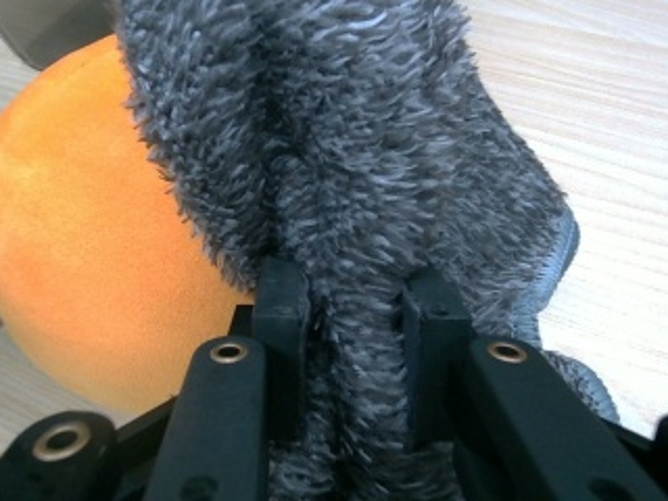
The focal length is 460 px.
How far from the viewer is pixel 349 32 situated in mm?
75

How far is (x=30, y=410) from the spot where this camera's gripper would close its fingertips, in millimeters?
144

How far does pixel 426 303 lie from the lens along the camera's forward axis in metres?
0.08

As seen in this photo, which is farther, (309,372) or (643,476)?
(309,372)

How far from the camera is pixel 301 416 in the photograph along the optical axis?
0.08 m

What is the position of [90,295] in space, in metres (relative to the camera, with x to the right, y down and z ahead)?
(-0.051, 0.009, 0.092)

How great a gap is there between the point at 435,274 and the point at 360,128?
1.24 inches

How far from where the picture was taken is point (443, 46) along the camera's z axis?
0.08 m

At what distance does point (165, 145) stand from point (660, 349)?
7.96 inches

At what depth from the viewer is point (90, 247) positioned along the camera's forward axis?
91 mm

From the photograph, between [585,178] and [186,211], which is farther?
[585,178]

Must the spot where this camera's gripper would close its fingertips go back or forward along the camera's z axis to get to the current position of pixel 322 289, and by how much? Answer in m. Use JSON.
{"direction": "back", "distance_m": 0.025}

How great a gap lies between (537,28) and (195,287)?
0.30m

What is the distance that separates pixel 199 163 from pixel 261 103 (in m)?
0.02

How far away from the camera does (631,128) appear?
254 millimetres

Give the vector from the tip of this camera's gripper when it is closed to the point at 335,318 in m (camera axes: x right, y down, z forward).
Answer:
(-0.001, 0.006, -0.026)

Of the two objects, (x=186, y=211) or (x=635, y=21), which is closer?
(x=186, y=211)

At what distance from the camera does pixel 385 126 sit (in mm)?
80

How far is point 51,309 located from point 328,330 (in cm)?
5.9

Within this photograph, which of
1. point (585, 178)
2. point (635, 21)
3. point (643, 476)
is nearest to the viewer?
point (643, 476)

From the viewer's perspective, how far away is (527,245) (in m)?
0.11

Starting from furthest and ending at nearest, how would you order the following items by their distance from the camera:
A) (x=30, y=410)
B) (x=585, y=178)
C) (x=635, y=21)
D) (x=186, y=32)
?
(x=635, y=21) → (x=585, y=178) → (x=30, y=410) → (x=186, y=32)

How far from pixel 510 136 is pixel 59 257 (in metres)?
0.10

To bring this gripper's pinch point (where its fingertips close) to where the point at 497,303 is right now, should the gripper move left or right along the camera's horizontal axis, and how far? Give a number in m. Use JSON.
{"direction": "right", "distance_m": 0.037}

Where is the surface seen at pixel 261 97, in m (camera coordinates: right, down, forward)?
(-0.013, -0.028, 0.081)

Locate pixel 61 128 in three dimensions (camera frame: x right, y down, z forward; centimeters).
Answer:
(-5.7, -2.6, 9.1)

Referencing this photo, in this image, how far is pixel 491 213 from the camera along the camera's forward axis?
10.4 cm
